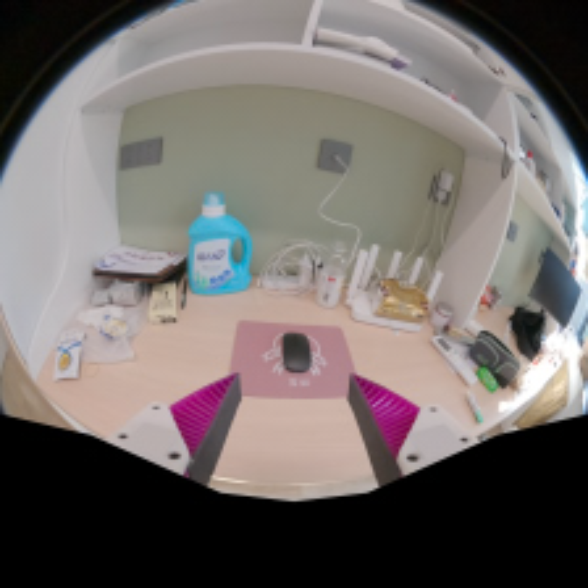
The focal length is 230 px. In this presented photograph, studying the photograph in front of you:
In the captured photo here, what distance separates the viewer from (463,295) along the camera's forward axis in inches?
23.24

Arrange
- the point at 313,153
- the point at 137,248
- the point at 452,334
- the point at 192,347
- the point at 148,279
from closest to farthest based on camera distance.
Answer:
the point at 192,347
the point at 148,279
the point at 313,153
the point at 452,334
the point at 137,248

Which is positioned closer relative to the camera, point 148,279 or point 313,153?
point 148,279

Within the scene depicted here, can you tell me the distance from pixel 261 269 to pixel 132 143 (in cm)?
63.4

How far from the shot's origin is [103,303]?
18.51 inches

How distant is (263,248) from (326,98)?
1.641 ft

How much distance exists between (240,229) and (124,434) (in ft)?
1.825

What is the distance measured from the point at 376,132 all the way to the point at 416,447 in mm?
709

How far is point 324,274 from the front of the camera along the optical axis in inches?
23.76

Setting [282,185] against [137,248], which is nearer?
[282,185]

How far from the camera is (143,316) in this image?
0.481 metres

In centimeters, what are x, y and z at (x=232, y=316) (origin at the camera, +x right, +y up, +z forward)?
(-15.5, -5.8, 56.0)

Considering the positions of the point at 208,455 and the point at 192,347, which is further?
the point at 192,347

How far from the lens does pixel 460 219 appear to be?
603 mm

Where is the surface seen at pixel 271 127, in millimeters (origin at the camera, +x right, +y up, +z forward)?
(-61, 449, 500)

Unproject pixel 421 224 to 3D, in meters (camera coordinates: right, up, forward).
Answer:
(0.427, 0.232, 0.665)

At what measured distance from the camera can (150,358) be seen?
15.72 inches

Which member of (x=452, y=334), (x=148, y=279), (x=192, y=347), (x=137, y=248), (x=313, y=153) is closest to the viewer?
(x=192, y=347)

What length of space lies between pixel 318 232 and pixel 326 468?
60.8 cm

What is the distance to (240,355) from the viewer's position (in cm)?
45.9

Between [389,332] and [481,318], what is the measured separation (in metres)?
0.566

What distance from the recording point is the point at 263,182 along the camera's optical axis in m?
0.588

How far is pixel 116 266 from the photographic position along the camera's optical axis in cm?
51.7
